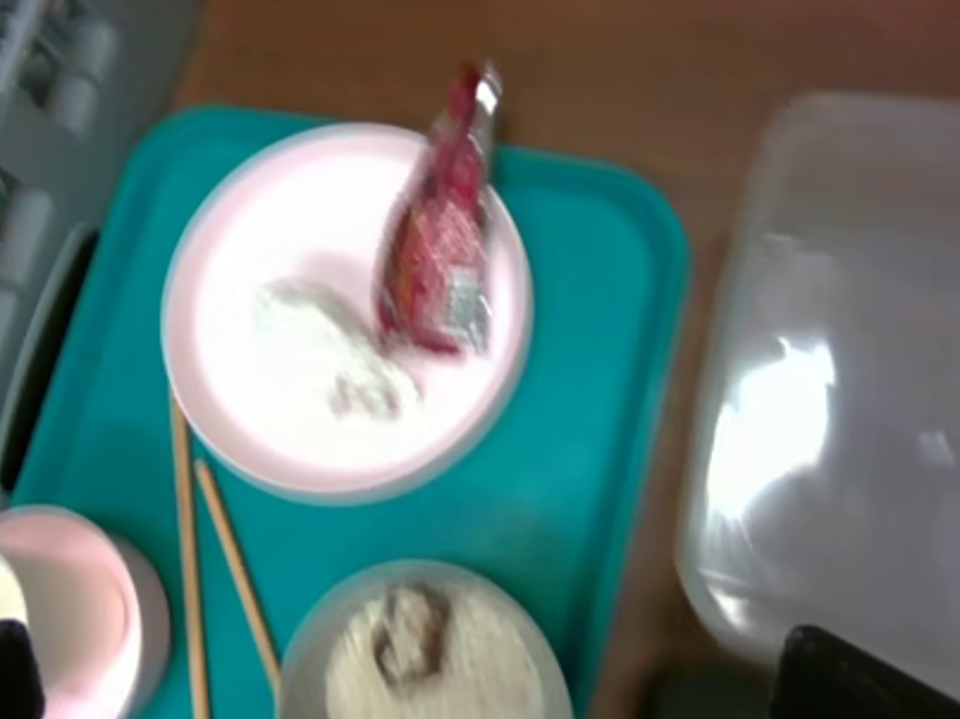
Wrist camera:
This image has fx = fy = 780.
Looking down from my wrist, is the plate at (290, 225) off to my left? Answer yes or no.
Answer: yes
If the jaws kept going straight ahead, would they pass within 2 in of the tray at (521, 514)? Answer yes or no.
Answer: no
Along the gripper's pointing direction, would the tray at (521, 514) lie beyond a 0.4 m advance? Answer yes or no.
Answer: no
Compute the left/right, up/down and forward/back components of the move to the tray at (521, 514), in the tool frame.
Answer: 5.4 cm right / 13.3 cm down / 22.8 cm forward
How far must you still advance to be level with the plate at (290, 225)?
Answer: 33.2 cm
